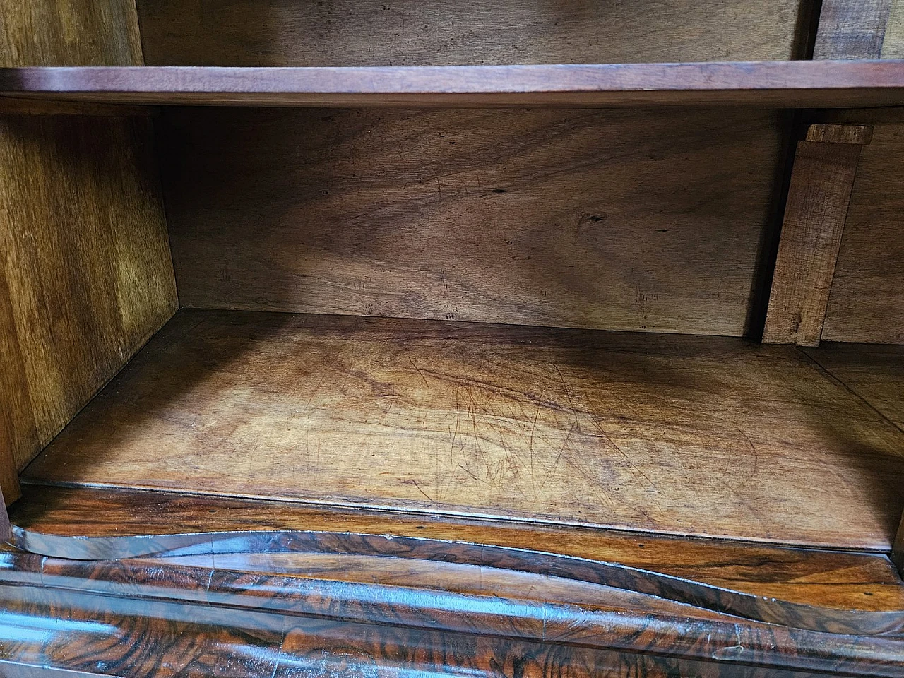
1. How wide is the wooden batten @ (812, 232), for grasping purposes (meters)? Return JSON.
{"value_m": 0.067}
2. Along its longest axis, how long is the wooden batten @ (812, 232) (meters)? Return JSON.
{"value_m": 0.250}
